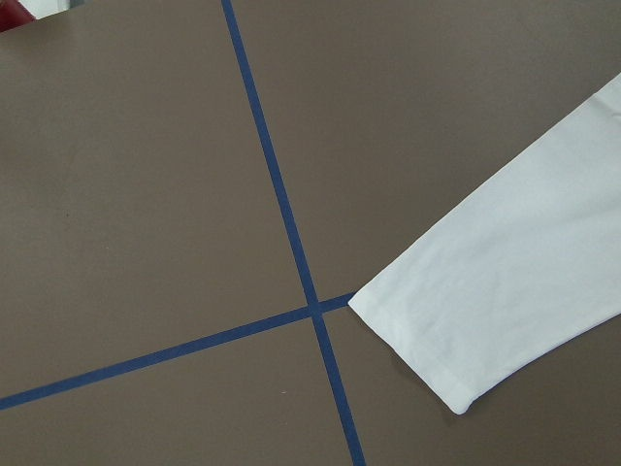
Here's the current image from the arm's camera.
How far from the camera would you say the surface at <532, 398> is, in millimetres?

Looks like 366 mm.

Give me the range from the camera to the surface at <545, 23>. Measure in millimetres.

It's roughly 443 mm from the lens.

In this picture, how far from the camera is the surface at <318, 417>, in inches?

Around 14.9 in.

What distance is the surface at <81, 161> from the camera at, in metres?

0.455 m.

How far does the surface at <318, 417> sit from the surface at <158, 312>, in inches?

About 6.7 in apart.

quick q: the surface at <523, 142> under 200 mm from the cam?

no

